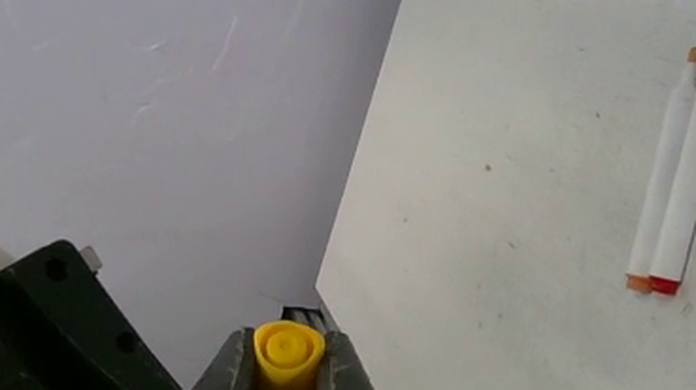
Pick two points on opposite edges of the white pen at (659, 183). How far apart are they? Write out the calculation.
Physical span ≈ 11.2 cm
Opposite edges: (635, 290), (691, 50)
Span in pixels = sqrt((691 - 635)^2 + (290 - 50)^2) = 246 px
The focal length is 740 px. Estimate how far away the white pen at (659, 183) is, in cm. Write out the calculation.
Depth = focal length * physical span / span in pixels = 740 * 11.2 / 246 = 33.7 cm
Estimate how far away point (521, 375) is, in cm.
42.3
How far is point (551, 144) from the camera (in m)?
0.431
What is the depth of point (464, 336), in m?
0.488
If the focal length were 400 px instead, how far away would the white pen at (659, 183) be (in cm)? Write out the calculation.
Depth = focal length * physical span / span in pixels = 400 * 11.2 / 246 = 18.2 cm
